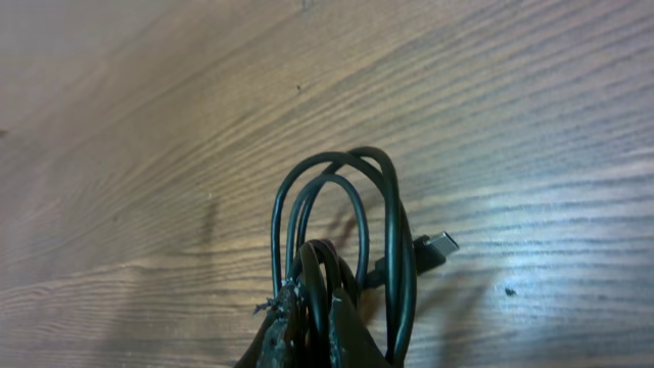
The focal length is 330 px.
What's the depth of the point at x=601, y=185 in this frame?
15.3 cm
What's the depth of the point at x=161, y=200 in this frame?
34.3 cm
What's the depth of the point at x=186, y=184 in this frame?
32.9 cm
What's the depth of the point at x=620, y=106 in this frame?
15.8 cm
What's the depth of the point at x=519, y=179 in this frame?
17.2 cm
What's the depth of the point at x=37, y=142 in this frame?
64.4 cm
